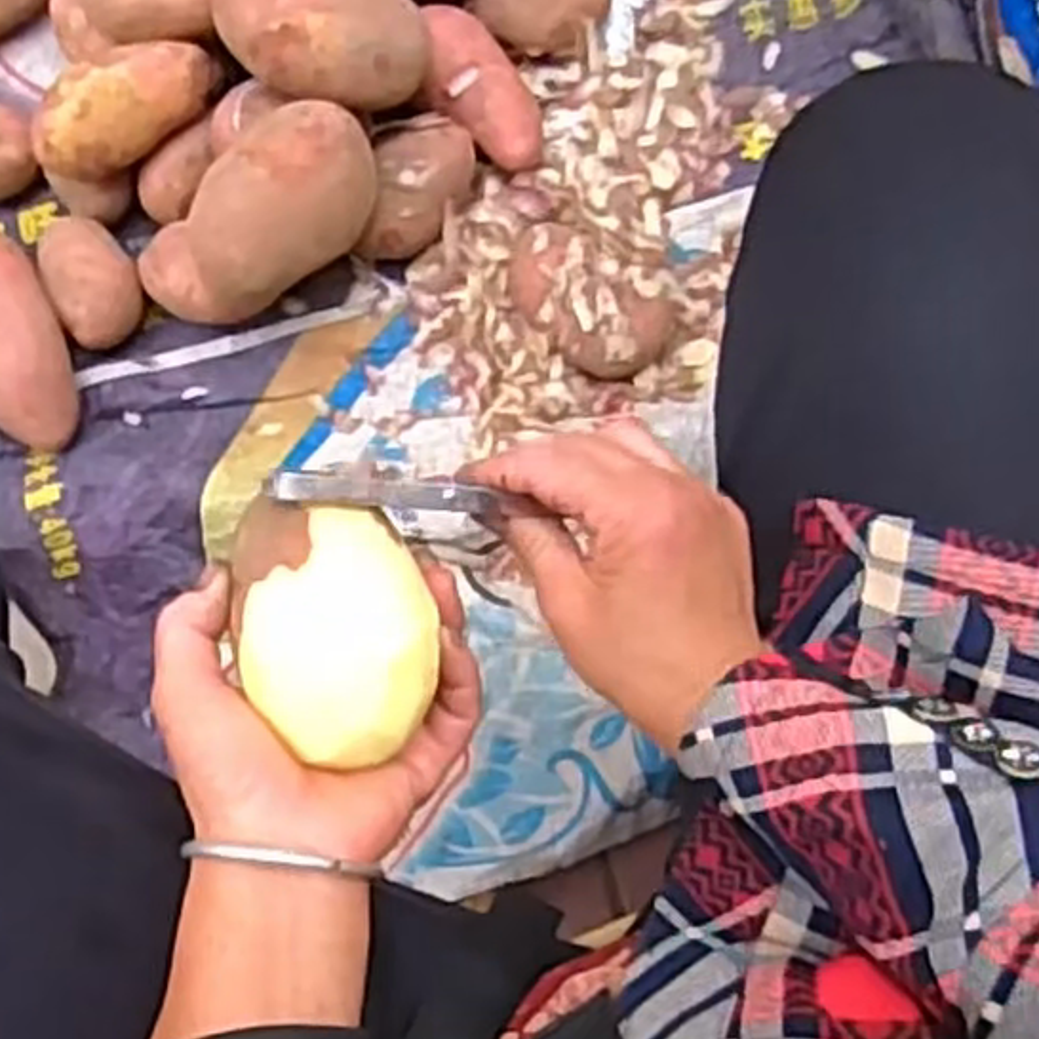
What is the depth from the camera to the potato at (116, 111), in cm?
78.6
